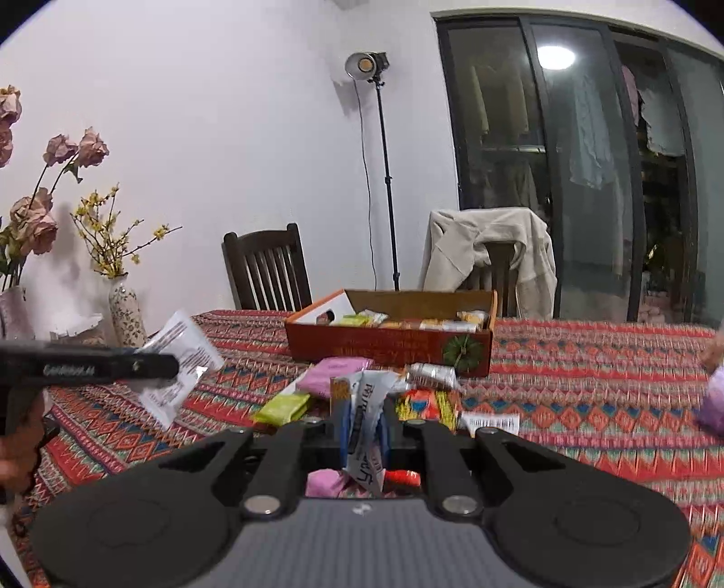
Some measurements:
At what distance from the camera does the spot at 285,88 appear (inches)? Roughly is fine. 46 in from the camera.
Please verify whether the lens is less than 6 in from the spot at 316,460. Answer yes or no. Yes.
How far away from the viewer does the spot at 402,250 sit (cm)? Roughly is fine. It's 191 cm away.
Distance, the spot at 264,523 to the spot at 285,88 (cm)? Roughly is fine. About 160 cm apart.
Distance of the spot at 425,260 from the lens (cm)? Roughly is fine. Roughly 136 cm from the viewpoint.
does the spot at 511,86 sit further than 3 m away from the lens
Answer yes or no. No.
